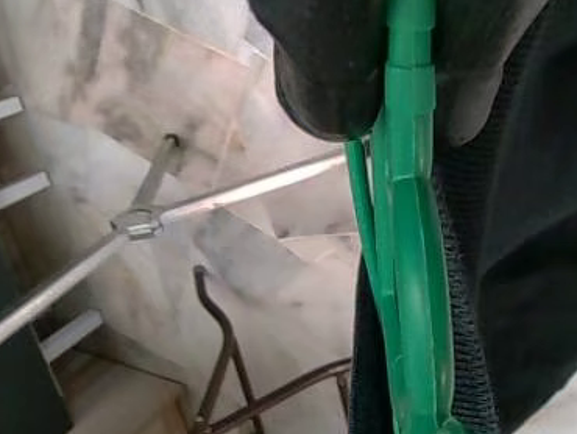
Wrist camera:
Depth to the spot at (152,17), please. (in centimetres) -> 107.9 cm
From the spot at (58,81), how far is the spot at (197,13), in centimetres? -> 43.2 cm
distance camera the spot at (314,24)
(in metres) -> 0.063 m
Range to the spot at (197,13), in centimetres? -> 101.7 cm
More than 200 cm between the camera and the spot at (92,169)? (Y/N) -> N
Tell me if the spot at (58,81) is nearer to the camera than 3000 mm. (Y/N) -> Y
